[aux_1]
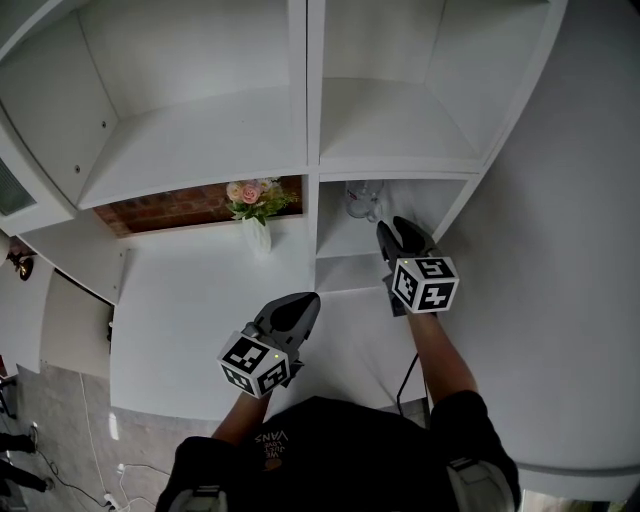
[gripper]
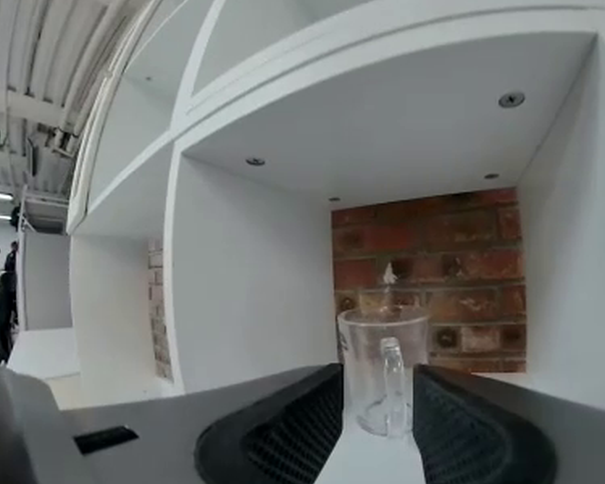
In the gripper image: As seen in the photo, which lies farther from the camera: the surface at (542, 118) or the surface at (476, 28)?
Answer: The surface at (542, 118).
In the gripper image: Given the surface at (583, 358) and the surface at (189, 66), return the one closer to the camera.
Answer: The surface at (583, 358).
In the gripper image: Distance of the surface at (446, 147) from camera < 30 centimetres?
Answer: Yes.
